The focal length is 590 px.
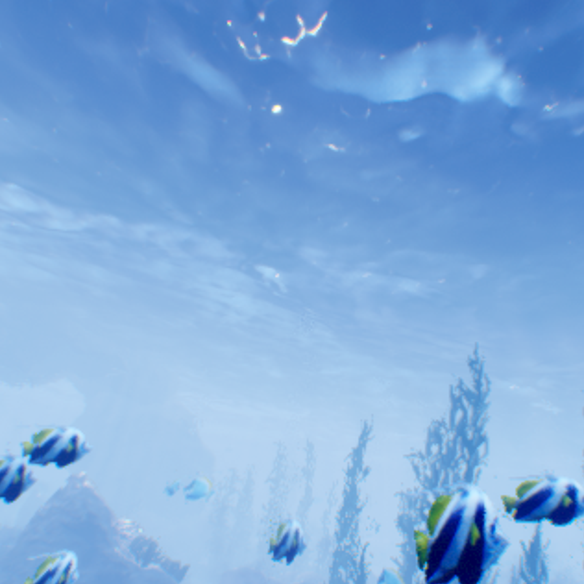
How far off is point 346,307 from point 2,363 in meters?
20.7

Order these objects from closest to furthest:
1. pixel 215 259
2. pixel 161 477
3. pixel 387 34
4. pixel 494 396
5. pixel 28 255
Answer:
pixel 387 34 → pixel 215 259 → pixel 28 255 → pixel 494 396 → pixel 161 477

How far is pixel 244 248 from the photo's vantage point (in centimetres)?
2048

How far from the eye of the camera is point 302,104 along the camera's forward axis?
12.8m

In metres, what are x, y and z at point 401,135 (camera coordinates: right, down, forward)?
(2.49, -3.42, 13.12)

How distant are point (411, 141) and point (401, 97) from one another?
1450 mm

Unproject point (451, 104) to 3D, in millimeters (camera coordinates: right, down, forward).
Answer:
(3264, -3739, 11867)

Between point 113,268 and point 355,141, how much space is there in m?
14.3

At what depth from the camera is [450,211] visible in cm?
1569

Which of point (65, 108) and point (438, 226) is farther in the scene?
point (438, 226)

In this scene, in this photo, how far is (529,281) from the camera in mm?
18812

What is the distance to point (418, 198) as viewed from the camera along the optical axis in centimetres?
1539

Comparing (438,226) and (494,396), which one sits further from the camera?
(494,396)

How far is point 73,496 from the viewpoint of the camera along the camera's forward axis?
55.5 feet

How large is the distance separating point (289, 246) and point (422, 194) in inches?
226

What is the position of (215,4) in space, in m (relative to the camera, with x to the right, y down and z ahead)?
(-1.27, -4.97, 10.80)

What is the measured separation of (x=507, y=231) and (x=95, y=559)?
14.4 metres

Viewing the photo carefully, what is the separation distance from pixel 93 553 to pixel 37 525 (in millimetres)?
1742

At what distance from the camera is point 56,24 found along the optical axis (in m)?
12.1

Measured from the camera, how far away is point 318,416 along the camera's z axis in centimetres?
5288

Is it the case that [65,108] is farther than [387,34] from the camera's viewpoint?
Yes

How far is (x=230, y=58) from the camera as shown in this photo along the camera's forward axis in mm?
11970

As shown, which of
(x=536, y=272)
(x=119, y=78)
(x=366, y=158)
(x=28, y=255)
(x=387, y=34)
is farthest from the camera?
(x=28, y=255)
